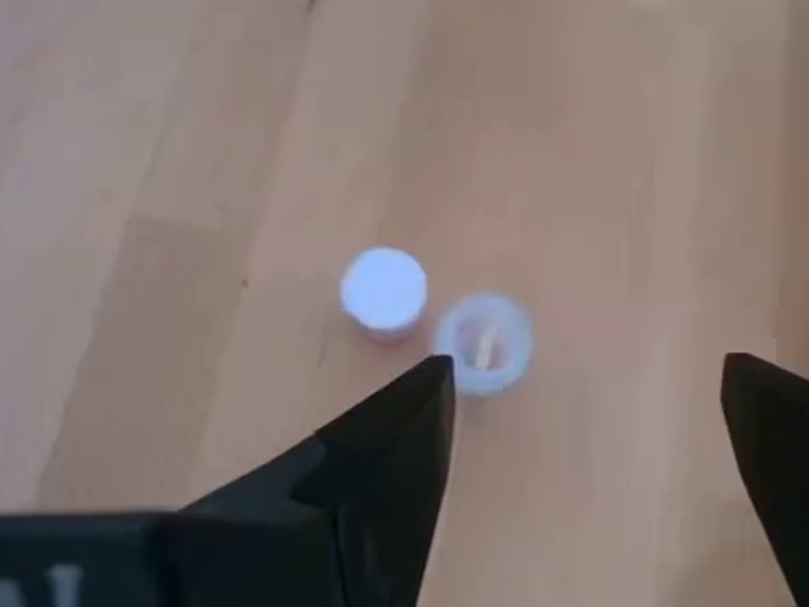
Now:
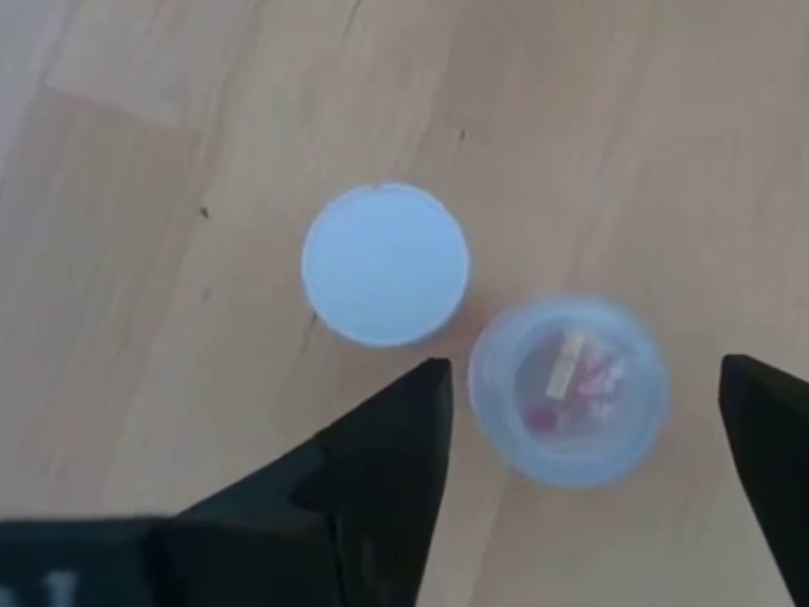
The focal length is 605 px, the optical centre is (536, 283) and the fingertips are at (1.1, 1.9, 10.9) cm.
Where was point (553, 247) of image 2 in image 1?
[475, 283]
